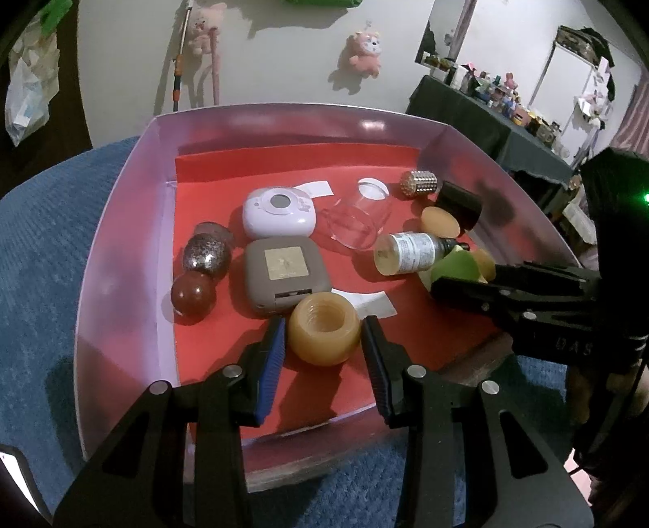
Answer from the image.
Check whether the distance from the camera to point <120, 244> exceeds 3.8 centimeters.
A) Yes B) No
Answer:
A)
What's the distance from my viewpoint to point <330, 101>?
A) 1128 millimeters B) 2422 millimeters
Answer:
A)
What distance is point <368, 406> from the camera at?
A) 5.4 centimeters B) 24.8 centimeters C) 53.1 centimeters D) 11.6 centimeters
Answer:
D)
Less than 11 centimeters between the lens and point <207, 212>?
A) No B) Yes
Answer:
A)
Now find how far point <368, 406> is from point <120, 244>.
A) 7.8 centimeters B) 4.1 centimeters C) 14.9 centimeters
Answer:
C)
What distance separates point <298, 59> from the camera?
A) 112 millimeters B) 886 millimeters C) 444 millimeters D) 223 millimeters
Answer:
B)
